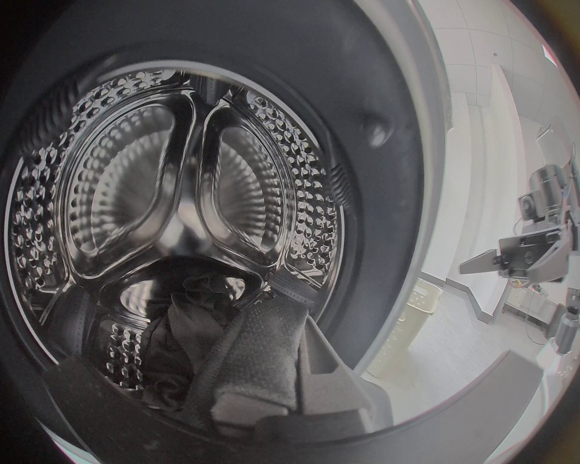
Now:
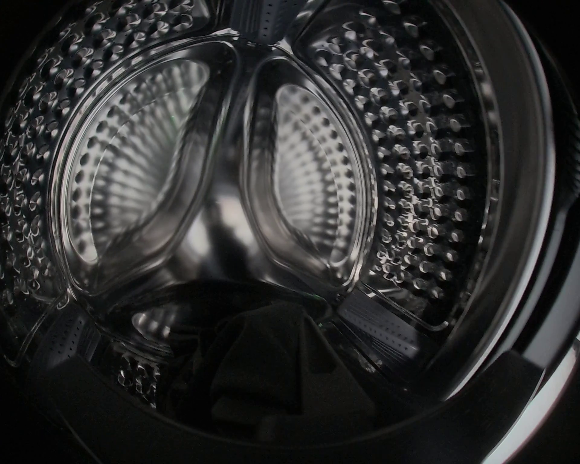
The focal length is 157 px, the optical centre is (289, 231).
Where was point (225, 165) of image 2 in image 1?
[186, 184]
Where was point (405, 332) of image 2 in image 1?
[308, 292]
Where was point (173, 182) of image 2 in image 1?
[156, 197]
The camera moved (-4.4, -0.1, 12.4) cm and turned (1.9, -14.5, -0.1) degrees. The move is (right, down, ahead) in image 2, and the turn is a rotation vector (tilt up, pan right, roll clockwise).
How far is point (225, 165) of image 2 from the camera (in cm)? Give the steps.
In image 1: (186, 184)
Lens distortion: too large to triangulate
Estimated depth ~ 14.0 cm
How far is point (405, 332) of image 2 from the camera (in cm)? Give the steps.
In image 1: (308, 292)
Lens distortion: too large to triangulate
Estimated depth ~ 15.7 cm
